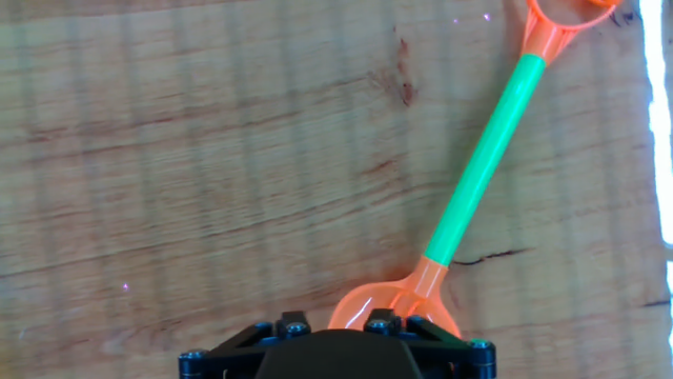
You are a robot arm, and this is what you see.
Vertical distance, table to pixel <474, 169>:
0.033 meters
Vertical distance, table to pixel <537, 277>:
0.000 meters
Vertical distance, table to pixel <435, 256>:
0.040 meters
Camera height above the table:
0.369 meters
